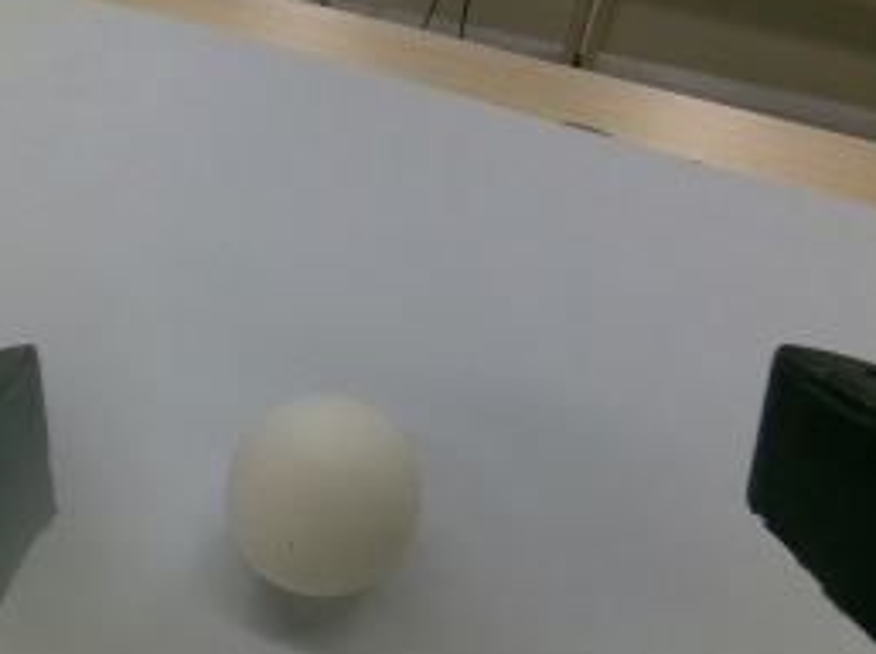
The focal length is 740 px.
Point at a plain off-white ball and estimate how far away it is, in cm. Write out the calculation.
Location: (322, 495)
Endpoints: (322, 396), (322, 594)
Span in the image = 594 - 396 = 198 px
True span ≈ 3.8 cm
Depth = focal length * true span / span in the image = 740 * 3.8 / 198 = 14.2 cm
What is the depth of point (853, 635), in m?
0.158
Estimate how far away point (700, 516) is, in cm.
17.8
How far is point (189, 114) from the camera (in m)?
0.299
